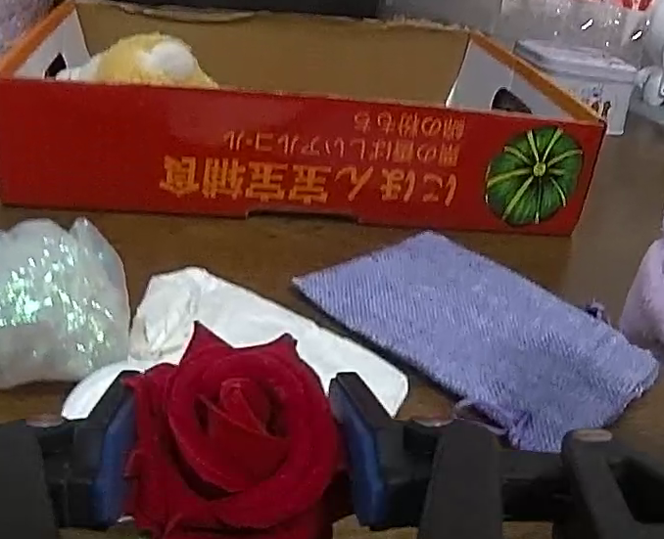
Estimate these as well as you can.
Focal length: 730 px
The spot at pixel (511, 135) is how far from the camera? -> 375 mm
The spot at pixel (81, 494) is how far from the camera? -> 98 mm
The spot at pixel (93, 213) is how far from the camera? -> 361 mm
The spot at pixel (122, 412) is how far from the camera? -> 120 mm
The spot at pixel (69, 485) is how far from the camera? -> 97 mm
The spot at pixel (542, 271) is how far from the camera? -> 377 mm
Please estimate how far the spot at pixel (122, 412) lies from the spot at pixel (137, 107). -> 245 mm
